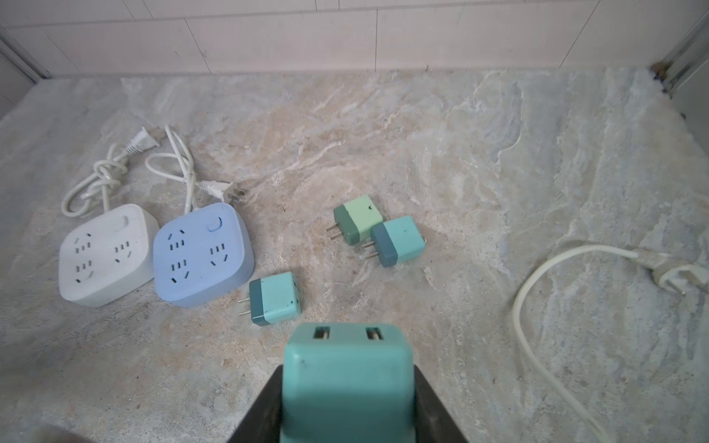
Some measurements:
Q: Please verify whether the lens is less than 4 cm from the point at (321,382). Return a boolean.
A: false
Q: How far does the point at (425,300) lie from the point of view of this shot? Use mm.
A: approx. 258 mm
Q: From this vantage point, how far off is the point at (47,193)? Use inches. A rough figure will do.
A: approx. 15 in
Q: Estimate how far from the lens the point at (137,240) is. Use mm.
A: approx. 285 mm
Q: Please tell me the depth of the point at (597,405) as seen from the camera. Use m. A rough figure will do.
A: approx. 0.21 m
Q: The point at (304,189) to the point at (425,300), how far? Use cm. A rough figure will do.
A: approx. 20 cm
